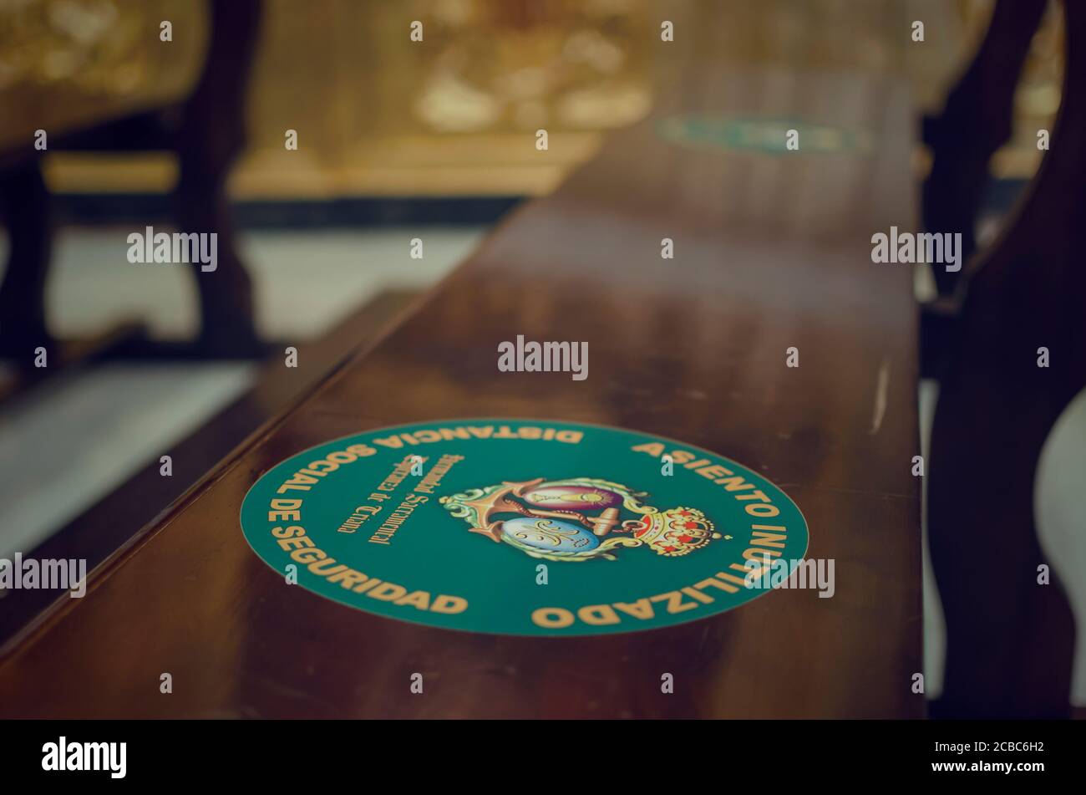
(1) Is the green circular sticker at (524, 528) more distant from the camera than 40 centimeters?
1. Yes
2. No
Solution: 1.
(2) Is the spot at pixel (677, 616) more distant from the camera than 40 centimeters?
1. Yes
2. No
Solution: 1.
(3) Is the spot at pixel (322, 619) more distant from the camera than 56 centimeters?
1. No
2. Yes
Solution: 2.
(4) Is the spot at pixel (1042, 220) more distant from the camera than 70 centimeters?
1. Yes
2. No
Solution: 1.
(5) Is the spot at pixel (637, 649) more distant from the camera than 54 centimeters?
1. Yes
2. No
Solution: 1.
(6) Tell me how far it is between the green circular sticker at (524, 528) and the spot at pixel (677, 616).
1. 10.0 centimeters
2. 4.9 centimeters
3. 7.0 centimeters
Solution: 1.
